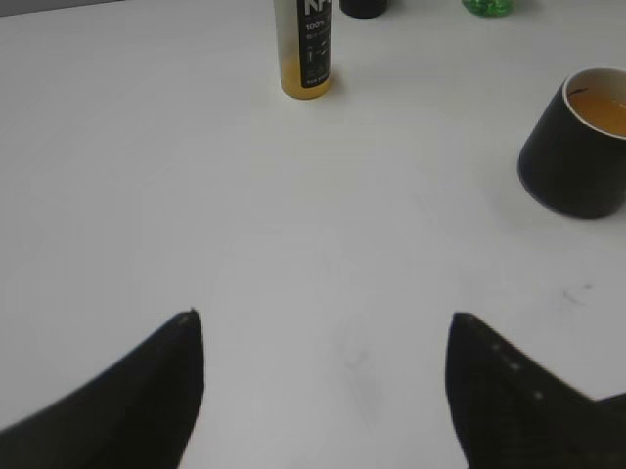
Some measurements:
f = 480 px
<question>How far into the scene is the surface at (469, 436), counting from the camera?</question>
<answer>Around 4.1 inches.</answer>
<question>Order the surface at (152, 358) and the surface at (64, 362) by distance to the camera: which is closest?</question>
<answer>The surface at (152, 358) is closer.</answer>
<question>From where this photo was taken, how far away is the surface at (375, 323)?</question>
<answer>About 14.1 inches from the camera.</answer>
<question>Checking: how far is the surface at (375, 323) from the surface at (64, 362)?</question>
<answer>Just about 9.0 inches.</answer>
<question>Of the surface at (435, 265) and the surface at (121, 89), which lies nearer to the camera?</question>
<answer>It looks like the surface at (435, 265) is nearer.</answer>
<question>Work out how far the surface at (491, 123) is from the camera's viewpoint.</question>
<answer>The camera is 19.0 inches from the surface at (491, 123).</answer>
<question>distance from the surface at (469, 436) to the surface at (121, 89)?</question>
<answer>Just about 21.5 inches.</answer>
